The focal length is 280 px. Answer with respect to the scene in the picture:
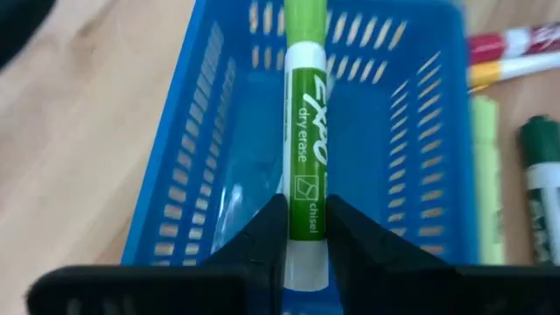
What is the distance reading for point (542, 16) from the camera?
0.189 metres

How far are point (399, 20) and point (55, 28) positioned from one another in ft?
0.688

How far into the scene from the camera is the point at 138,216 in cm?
9.4

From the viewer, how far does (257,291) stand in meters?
0.041

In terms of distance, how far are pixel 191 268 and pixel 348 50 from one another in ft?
0.473

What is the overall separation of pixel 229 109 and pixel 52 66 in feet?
0.393

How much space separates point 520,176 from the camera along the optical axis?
15.8 cm

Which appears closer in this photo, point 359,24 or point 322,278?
point 322,278

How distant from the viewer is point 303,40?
0.356 ft

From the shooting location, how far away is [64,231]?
0.148 meters

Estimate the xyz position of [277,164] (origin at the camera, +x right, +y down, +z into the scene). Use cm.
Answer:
(-0.2, 0.2, 15.6)

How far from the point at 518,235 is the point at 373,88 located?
11.1 centimetres

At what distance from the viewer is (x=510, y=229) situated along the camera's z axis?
0.150 metres

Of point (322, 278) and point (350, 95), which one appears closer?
point (322, 278)

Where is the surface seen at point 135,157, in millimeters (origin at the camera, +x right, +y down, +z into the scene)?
(-83, -2, 159)

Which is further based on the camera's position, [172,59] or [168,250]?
[172,59]

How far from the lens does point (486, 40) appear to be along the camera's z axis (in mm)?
166

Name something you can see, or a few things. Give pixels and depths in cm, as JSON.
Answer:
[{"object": "green marker", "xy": [305, 139], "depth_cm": 10.3}]
